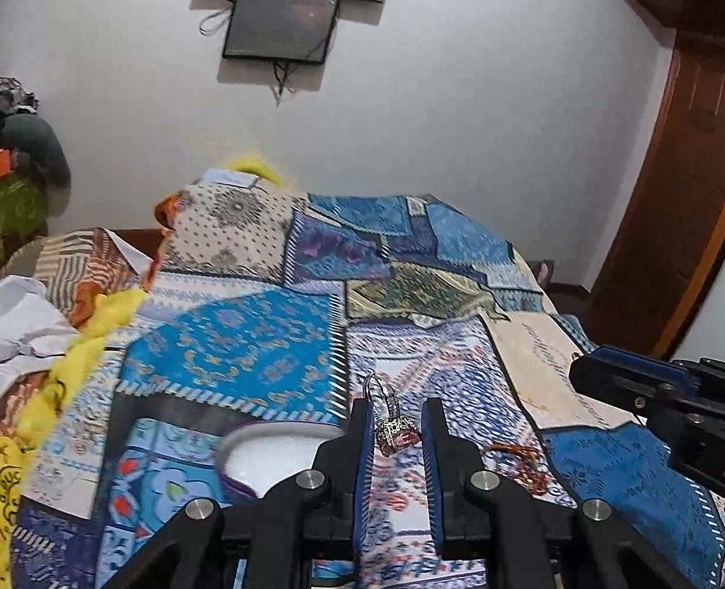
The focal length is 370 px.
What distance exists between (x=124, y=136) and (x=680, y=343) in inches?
91.43

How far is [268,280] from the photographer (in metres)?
0.59

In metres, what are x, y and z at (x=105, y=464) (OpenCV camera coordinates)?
(-0.221, 0.135, 0.226)

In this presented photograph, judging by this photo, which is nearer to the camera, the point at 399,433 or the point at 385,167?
the point at 399,433

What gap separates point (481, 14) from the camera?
3.886ft

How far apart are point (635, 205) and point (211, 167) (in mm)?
2261

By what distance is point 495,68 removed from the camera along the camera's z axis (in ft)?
4.38

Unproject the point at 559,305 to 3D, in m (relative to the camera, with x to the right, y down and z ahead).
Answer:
(1.224, 0.055, 2.044)

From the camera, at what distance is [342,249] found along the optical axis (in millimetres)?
735

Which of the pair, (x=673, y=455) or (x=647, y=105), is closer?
(x=673, y=455)

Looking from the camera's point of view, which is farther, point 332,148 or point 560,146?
point 560,146

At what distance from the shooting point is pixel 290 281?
621mm

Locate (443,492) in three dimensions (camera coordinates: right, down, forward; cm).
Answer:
(1.8, 4.5, 7.4)

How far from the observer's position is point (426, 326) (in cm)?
44.3

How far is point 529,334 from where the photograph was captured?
1.516 feet

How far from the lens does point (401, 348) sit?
39.9cm

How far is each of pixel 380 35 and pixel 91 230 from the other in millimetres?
1236

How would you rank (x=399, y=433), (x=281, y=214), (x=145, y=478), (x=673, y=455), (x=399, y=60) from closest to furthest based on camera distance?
(x=673, y=455) < (x=399, y=433) < (x=145, y=478) < (x=281, y=214) < (x=399, y=60)

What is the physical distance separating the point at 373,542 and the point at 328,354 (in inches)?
8.23

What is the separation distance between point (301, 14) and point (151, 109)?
68.3cm

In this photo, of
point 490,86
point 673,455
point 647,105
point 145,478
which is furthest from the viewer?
point 647,105

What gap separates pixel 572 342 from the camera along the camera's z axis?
456 mm

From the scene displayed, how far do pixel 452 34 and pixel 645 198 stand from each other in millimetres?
1438
